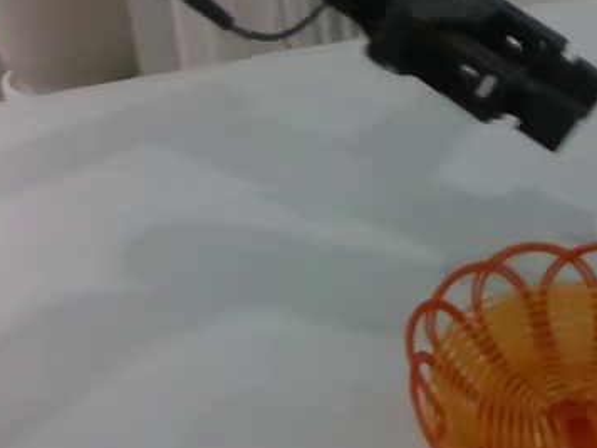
**Question:** Estimate the camera's range to the point at (x=222, y=363). Use meters. Roughly is fine.
**Answer:** Approximately 0.42 m.

**Question:** How distant is the point at (x=51, y=143) from the point at (x=571, y=44), in meters? Roughly is fine.
**Answer:** It's about 0.35 m.

**Question:** Distance from the point at (x=416, y=93) to the point at (x=51, y=46), in meters? Roughly is fine.
**Answer:** About 1.40 m apart.

**Question:** Work out how far the point at (x=51, y=46) is from the camera's viewpoint. Use meters. Roughly is fine.
**Answer:** 1.92 m, roughly.

**Question:** How far apart are the point at (x=250, y=207) and the point at (x=222, y=363) in real space, point to point, in meters? Roughly is fine.
**Answer:** Straight line: 0.13 m.

